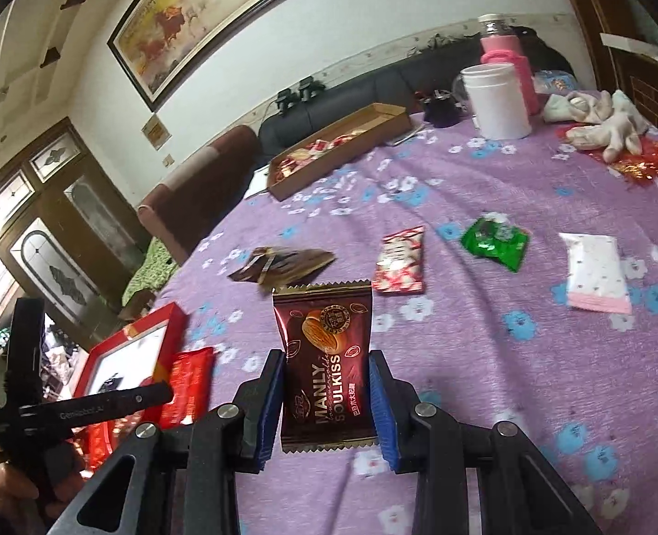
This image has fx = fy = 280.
Is it more than 30 cm from the camera to pixel (x=254, y=244)? Answer yes or no.

yes

What is the distance between the camera and pixel (x=130, y=352)? [centimetres]

It's about 35.6 cm away.

From where this photo was taken, how far away is pixel (x=170, y=75)? [centimetres]

It's about 155.9 cm away.

Tell me how far it is between pixel (x=254, y=244) and pixel (x=235, y=58). [centimetres]

About 172.5 cm apart.

Is pixel (x=235, y=58) further back in the scene than pixel (x=432, y=321)? Answer yes or no.

yes

